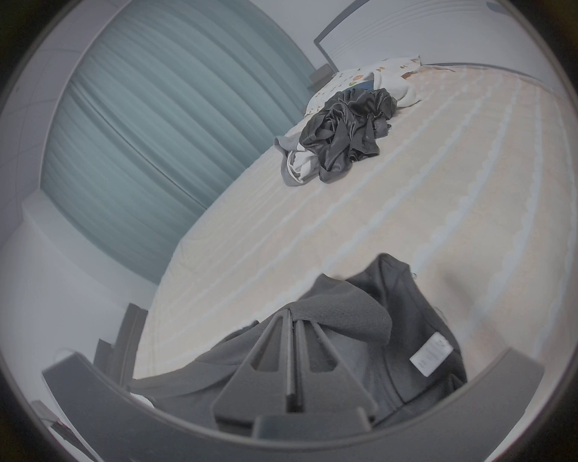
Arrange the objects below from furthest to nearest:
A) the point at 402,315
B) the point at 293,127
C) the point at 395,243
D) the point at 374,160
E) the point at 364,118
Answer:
the point at 293,127 > the point at 364,118 > the point at 374,160 > the point at 395,243 > the point at 402,315

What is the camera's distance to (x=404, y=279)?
125mm

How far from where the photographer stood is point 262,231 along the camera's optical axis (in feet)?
1.168

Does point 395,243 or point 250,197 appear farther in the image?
point 250,197

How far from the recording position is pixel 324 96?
0.689m

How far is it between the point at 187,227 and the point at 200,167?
27.37 inches

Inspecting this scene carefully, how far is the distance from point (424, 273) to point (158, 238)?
220.7 cm

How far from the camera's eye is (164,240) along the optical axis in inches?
61.83

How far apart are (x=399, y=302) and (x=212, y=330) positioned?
31.6 centimetres

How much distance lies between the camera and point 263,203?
0.458 m

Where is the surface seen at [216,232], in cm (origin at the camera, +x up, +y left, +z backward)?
(-0.3, 29.2, -60.3)

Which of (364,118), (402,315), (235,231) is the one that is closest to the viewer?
(402,315)

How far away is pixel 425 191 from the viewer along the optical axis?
0.156 metres

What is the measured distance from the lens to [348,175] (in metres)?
0.278

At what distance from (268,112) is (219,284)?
1.442 m

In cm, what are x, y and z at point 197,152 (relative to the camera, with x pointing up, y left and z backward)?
(72.0, 83.2, -119.9)

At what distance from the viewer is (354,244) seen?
0.188 m

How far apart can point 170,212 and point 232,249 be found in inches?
60.14

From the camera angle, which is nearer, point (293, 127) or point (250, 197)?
point (250, 197)

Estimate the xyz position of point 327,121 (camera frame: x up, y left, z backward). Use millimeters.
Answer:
(242, -87, -297)

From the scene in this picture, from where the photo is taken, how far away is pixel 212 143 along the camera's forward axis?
1194 mm

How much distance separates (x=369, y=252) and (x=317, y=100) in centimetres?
103.0
